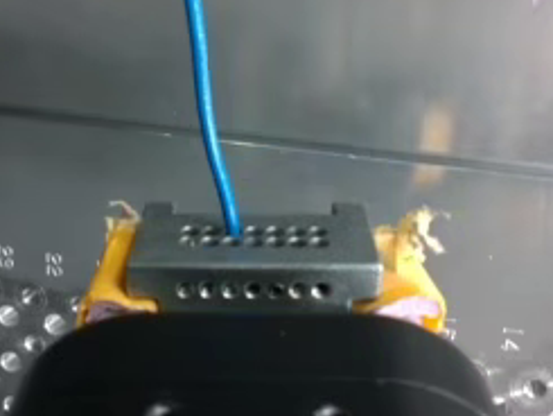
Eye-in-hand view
**Which one's nearer, the spot at <186, 127> or the connector at <249, 236>?
(a) the spot at <186, 127>
(b) the connector at <249, 236>**
b

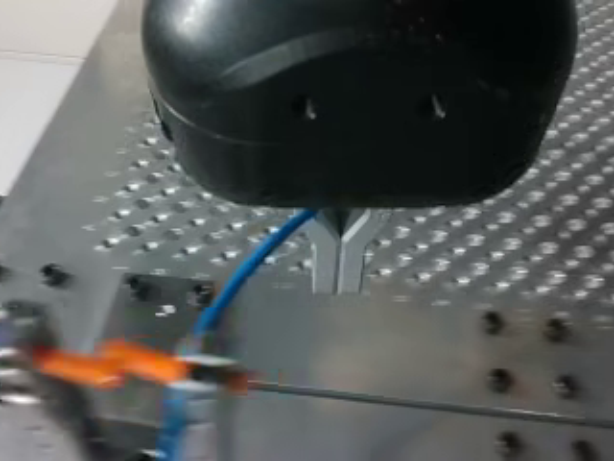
**Which one's nearer, the spot at <474, 250> or the spot at <428, 429>?
(a) the spot at <428, 429>
(b) the spot at <474, 250>**
a

